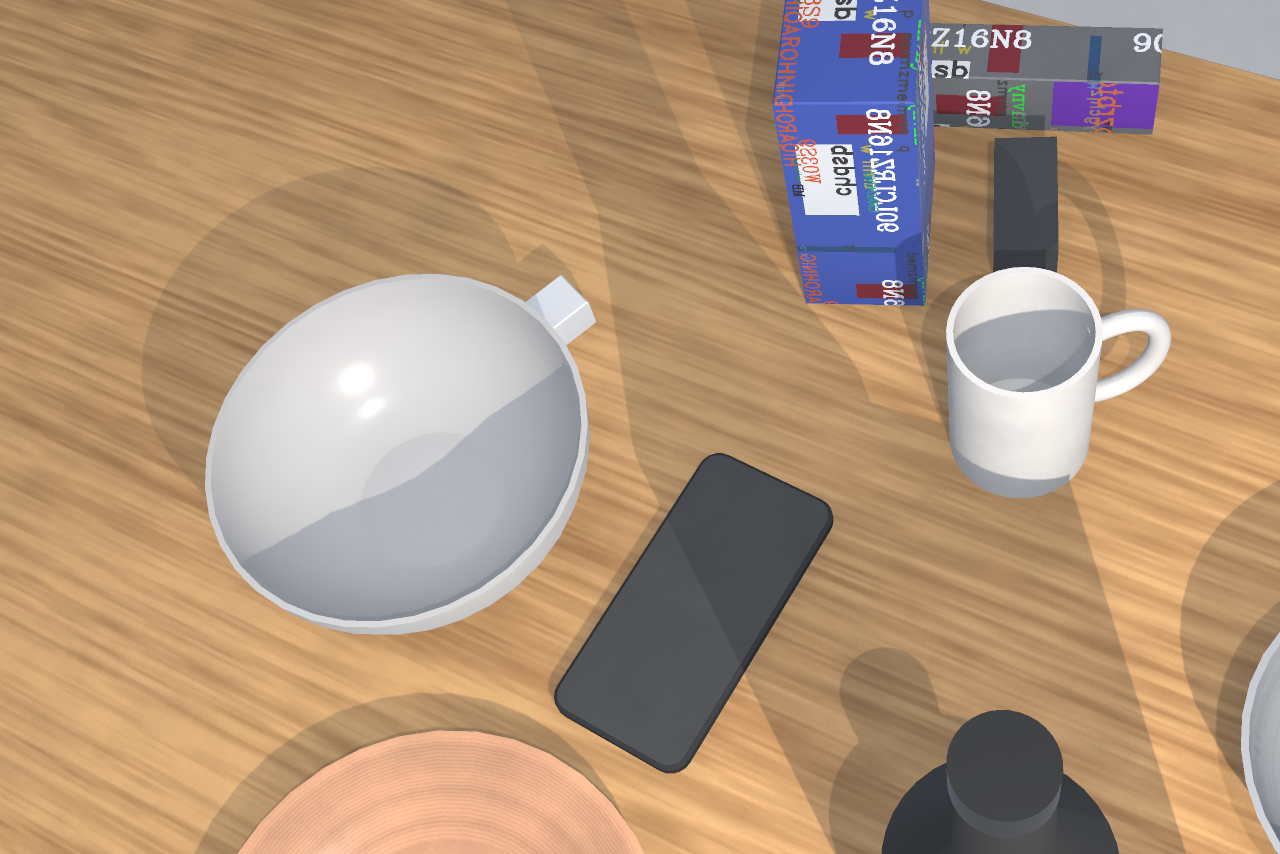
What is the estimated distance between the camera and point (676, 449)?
0.840 metres

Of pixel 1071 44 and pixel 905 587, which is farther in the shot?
pixel 1071 44

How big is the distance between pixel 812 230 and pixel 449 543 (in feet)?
0.777

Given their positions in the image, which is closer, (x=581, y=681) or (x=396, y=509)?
(x=581, y=681)

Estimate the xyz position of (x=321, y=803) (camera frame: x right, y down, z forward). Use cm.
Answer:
(-14.6, 17.3, 76.6)

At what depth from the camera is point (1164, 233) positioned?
0.848 metres

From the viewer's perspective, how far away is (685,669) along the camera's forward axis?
77.6 cm

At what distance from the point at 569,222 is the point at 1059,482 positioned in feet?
0.997

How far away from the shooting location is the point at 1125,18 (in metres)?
1.662

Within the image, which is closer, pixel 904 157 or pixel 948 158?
pixel 904 157

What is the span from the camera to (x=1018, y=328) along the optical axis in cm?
77.9

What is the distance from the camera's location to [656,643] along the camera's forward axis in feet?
2.574

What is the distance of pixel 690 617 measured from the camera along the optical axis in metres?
0.787

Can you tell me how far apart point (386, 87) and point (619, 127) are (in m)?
0.149

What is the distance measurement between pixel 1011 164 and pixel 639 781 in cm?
36.3

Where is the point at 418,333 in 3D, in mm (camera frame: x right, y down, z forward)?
(-114, -48, 859)

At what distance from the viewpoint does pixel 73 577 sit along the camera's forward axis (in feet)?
2.848
